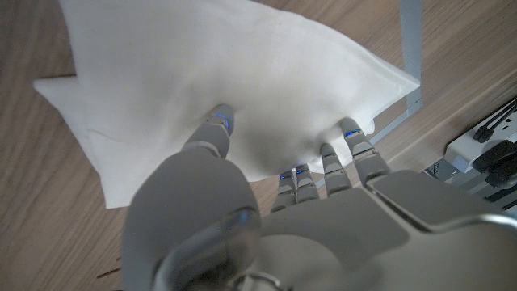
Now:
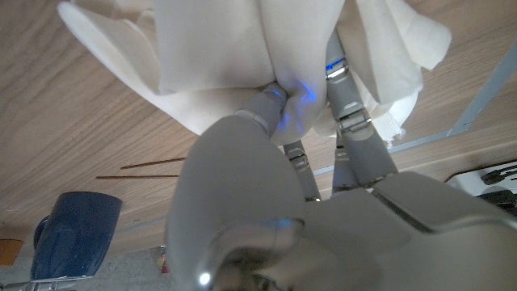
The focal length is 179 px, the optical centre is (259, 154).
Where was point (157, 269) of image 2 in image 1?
out of view
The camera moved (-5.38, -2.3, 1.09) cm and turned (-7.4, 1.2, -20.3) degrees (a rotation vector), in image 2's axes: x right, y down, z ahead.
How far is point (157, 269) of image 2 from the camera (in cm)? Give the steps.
Match in image 1: out of view, so can't triangulate
Depth ≈ 104.1 cm
